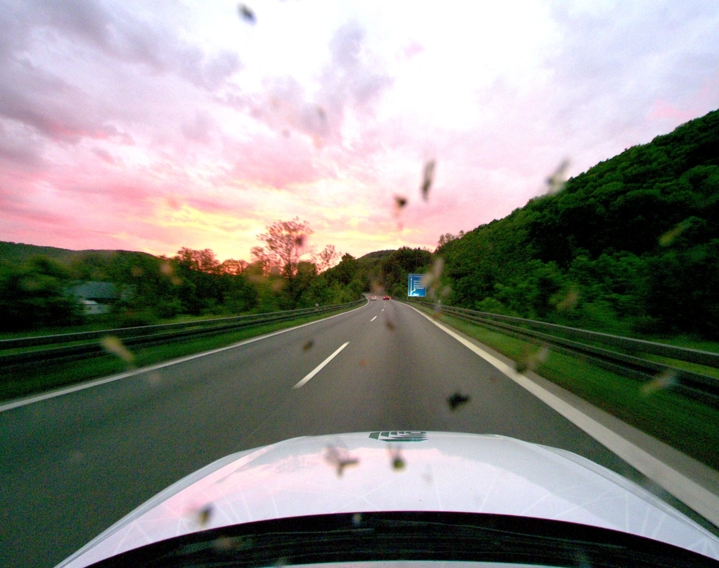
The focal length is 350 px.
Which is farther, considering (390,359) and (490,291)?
(490,291)

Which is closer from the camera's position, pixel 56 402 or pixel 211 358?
pixel 56 402

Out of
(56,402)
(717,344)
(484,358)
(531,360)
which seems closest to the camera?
(56,402)

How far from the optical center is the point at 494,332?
40.7 ft

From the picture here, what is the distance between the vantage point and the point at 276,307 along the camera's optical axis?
28.9 m

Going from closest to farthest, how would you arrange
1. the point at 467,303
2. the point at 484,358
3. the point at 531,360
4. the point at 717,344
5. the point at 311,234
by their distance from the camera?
the point at 531,360
the point at 484,358
the point at 717,344
the point at 467,303
the point at 311,234

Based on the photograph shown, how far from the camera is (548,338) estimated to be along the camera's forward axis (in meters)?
7.63

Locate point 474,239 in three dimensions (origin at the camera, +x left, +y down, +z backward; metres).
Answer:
(-13.73, -5.22, -40.41)

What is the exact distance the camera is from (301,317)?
24647 mm

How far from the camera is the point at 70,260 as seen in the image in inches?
2857

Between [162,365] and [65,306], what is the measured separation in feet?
250

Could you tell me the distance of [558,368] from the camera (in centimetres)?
590

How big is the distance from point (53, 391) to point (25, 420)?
2103mm

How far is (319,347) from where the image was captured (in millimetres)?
11560

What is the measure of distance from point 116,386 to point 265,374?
2579 mm

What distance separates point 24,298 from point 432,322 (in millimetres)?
66146

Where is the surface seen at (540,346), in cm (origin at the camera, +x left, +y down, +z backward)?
(-436, 147, -797)

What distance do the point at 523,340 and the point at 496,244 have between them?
36.1 metres

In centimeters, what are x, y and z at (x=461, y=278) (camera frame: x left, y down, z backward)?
(-1379, -77, -4561)

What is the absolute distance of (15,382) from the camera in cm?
674

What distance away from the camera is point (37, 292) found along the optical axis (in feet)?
186

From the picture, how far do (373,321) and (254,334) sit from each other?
9.34 m

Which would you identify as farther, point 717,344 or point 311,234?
point 311,234
